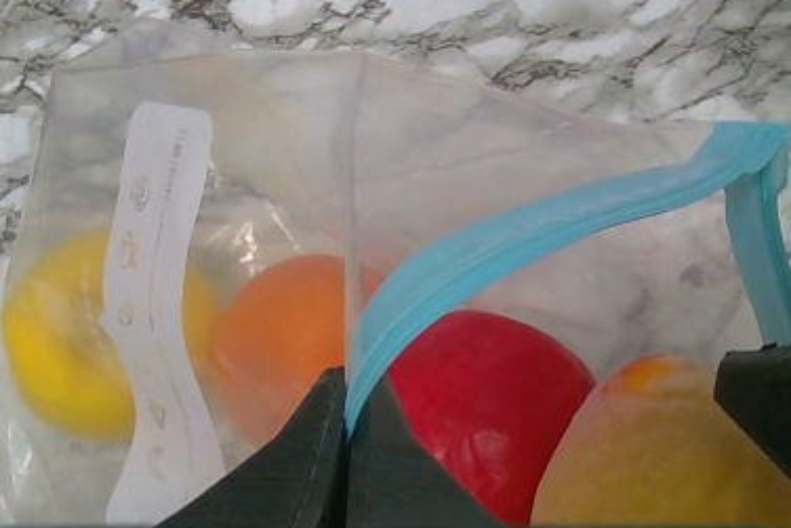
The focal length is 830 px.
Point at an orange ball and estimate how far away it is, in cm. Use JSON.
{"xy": [276, 337], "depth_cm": 26.8}
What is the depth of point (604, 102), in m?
0.33
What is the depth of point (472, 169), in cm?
33.6
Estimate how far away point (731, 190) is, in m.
0.17
